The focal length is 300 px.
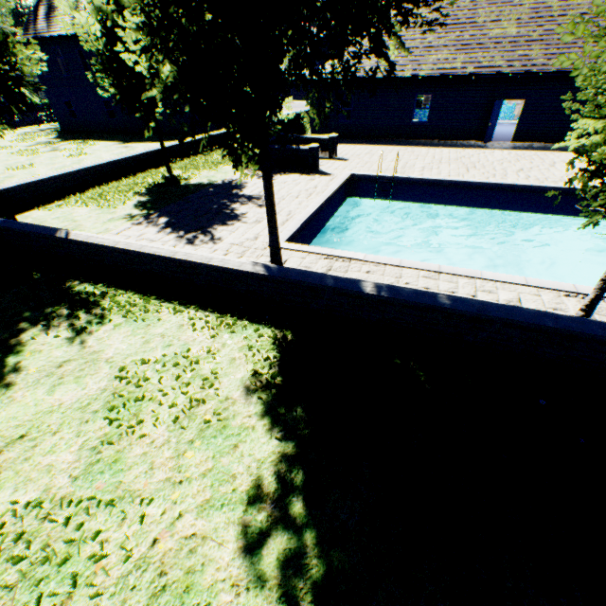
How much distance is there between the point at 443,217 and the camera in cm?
1327

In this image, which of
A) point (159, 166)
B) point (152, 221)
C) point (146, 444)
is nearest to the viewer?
point (146, 444)

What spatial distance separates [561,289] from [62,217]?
14.1m

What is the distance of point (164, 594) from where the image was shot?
260 cm

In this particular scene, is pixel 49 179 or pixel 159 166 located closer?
pixel 49 179

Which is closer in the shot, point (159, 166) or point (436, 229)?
point (436, 229)

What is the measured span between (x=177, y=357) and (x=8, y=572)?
2.65 m

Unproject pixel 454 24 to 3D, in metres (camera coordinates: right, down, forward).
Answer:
(9.36, -17.17, 18.66)

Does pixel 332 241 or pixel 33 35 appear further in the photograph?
pixel 33 35

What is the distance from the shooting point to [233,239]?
27.6 ft

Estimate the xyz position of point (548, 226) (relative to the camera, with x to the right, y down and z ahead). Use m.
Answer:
(9.79, -3.04, 12.07)

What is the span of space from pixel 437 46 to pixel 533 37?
16.4ft

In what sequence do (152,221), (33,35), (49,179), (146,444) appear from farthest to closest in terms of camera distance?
(33,35) → (49,179) → (152,221) → (146,444)

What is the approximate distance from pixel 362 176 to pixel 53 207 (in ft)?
39.7

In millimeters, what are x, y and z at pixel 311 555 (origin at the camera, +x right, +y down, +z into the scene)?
(83, 2321, 2787)

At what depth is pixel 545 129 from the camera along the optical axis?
58.4ft

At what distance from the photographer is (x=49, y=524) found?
3.04m

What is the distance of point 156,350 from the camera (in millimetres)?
4977

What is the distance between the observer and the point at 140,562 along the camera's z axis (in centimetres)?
278

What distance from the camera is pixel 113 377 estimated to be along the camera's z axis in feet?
14.9

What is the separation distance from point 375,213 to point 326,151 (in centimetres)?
514

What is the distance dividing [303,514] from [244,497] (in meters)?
0.64

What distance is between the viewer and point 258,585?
263 centimetres
